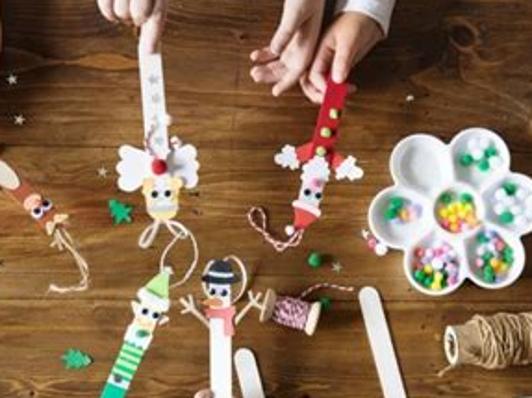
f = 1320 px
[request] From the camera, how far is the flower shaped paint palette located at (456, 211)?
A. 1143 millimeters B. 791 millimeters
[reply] A. 1143 millimeters
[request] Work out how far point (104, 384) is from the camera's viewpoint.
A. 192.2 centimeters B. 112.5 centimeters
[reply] B. 112.5 centimeters
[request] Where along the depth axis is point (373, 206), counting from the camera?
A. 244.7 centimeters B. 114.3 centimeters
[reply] B. 114.3 centimeters
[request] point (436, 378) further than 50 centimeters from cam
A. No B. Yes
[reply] B. Yes
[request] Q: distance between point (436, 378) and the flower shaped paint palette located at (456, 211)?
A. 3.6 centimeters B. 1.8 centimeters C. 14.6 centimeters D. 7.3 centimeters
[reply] C. 14.6 centimeters
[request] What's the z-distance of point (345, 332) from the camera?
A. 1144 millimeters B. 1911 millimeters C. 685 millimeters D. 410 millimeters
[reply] A. 1144 millimeters
